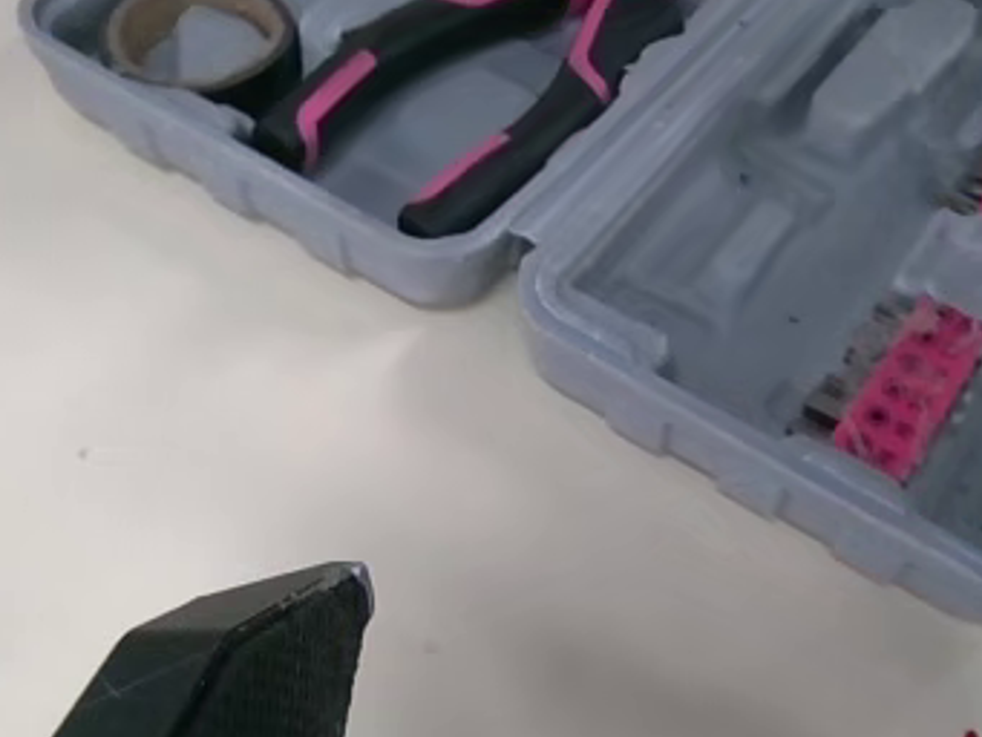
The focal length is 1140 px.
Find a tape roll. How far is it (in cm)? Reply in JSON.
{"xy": [154, 10], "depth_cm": 25.5}
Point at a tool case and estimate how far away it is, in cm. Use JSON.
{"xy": [704, 249], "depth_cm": 24.1}
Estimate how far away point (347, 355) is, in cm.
22.5
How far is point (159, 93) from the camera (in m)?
0.235
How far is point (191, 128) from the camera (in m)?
0.228
